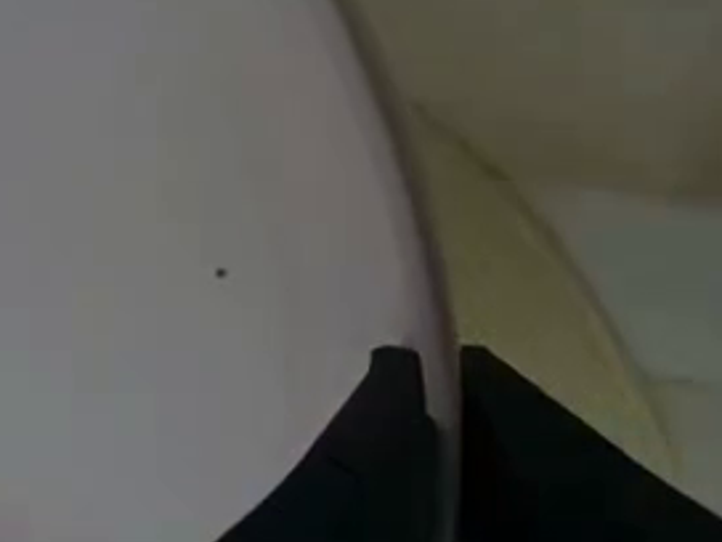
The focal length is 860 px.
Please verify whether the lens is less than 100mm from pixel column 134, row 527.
No

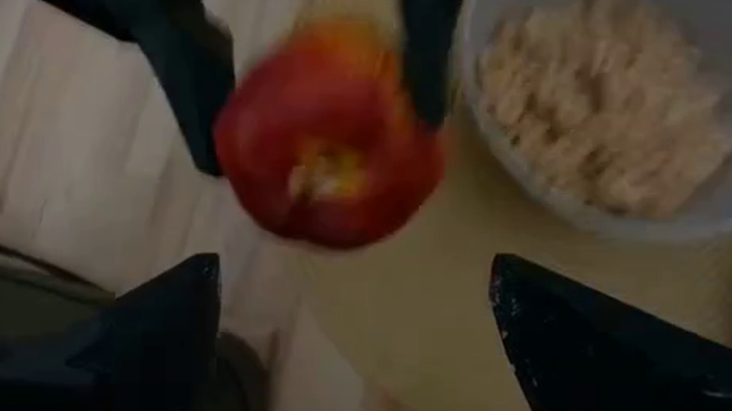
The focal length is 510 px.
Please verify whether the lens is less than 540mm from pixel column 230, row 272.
Yes

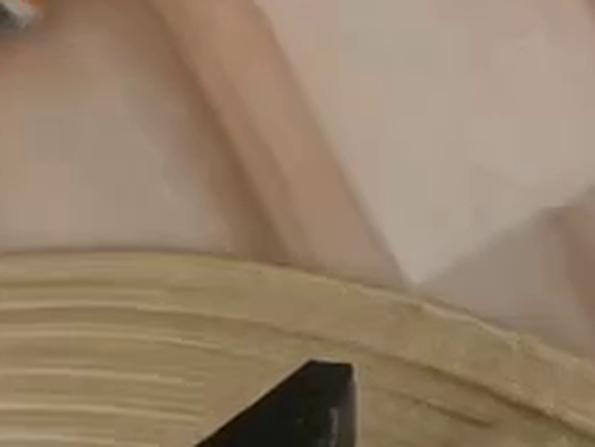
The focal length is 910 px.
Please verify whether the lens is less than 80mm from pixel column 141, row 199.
No

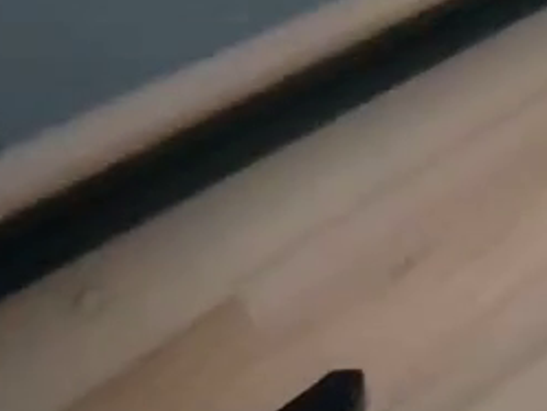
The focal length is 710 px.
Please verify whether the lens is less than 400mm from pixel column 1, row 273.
Yes

